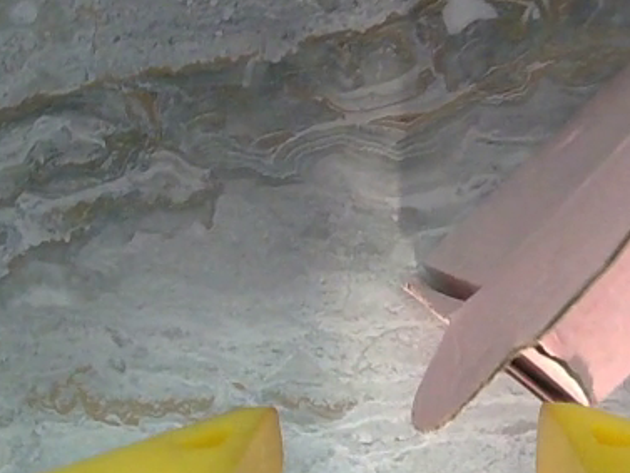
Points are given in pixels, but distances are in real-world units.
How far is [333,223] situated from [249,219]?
0.108 ft

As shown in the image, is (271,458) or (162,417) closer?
(271,458)

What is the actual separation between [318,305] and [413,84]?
0.313 feet

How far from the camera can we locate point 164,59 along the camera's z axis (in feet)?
0.884

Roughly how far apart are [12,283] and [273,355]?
10.6 centimetres

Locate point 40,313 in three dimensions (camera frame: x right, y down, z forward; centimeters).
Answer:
(-10.5, 2.9, 27.1)

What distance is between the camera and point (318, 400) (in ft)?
0.847

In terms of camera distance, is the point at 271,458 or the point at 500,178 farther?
the point at 500,178

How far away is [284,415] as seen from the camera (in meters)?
0.259

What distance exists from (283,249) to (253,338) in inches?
1.42

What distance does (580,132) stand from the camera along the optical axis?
0.234 metres

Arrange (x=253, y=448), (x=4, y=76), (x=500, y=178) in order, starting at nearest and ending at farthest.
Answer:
(x=253, y=448)
(x=500, y=178)
(x=4, y=76)

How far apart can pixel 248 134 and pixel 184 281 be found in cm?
6.3

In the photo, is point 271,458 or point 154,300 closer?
point 271,458

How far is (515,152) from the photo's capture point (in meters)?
0.253

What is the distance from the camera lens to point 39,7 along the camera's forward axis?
275mm

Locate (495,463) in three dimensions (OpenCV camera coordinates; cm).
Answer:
(6.9, 8.7, 25.0)

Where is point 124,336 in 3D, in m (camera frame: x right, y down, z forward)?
(-0.073, 0.038, 0.267)

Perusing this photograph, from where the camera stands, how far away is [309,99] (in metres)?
0.263

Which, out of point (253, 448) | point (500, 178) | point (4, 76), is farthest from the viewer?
point (4, 76)

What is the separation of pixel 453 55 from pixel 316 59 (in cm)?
5.5

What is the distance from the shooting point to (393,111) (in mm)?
259

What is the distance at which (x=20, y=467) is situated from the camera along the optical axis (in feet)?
0.887
